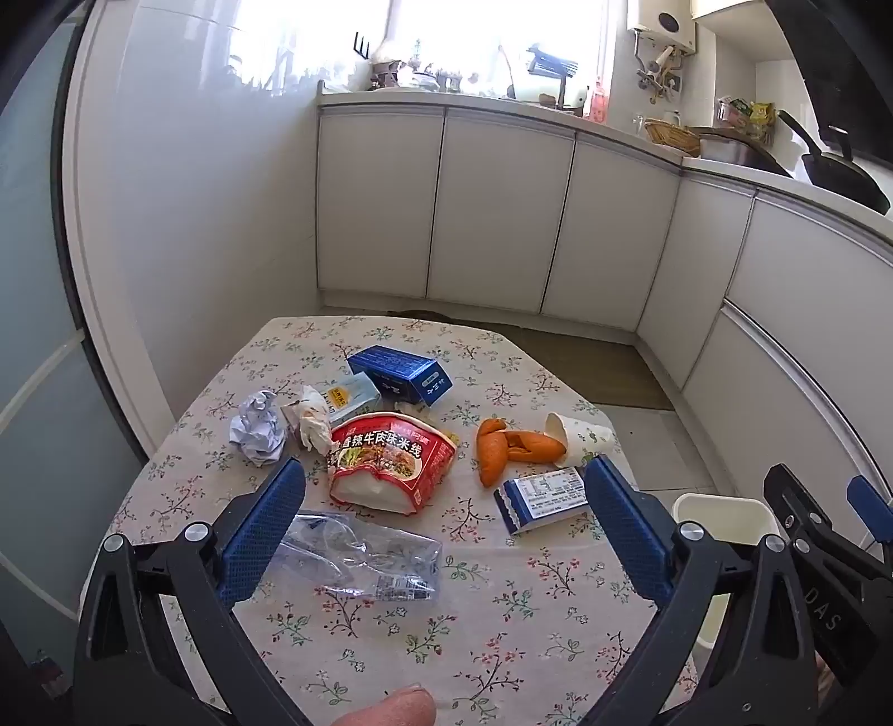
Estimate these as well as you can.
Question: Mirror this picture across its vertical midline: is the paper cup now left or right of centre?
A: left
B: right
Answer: A

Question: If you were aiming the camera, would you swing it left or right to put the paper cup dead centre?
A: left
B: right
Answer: B

